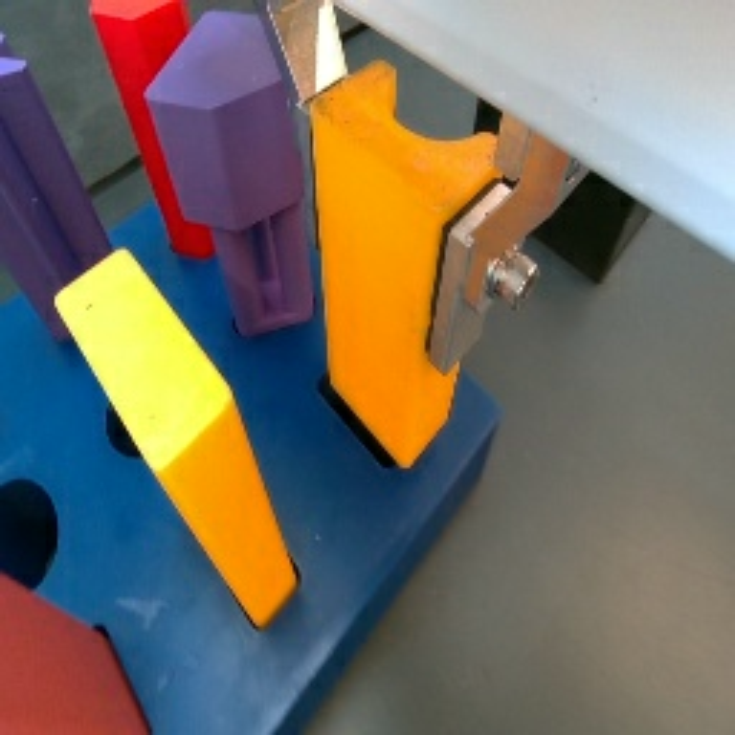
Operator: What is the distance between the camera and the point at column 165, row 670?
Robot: 16.5 cm from the camera.
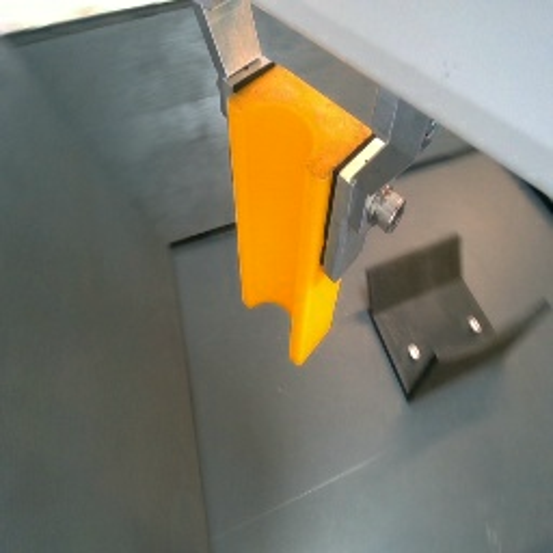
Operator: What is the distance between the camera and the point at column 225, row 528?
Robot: 29.0 cm from the camera.
